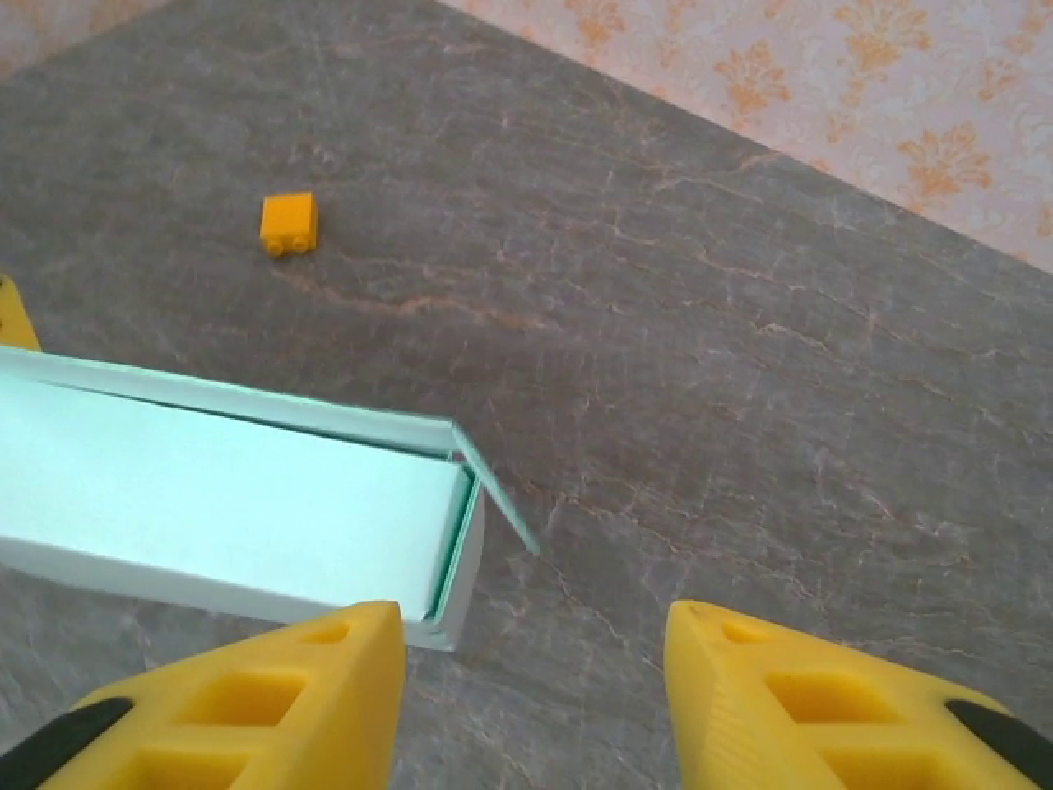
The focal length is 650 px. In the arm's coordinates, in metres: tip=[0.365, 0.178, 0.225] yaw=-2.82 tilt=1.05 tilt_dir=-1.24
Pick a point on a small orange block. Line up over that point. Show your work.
Small orange block: at (290, 214)
Going straight down, the gripper lands at: (538, 758)
Offset right in the picture: about -0.163 m
Offset up in the picture: about 0.309 m
Picture right, in the arm's axes = (cos(yaw), sin(yaw)) = (cos(-2.82), sin(-2.82)) = (-0.949, -0.316)
Picture up, in the arm's axes = (-sin(yaw), cos(yaw)) = (0.316, -0.949)
Move = offset right * picture right + offset up * picture up = -0.163 * (-0.949, -0.316) + 0.309 * (0.316, -0.949) = (0.252, -0.242) m
New position = tip + move = (0.365, 0.178) + (0.252, -0.242) = (0.617, -0.064) m
Length of the move = sqrt(0.252^2 + (-0.242)^2) = 0.349 m
Lined up before the move (within 0.02 m)? 0.349 >= 0.02, so no
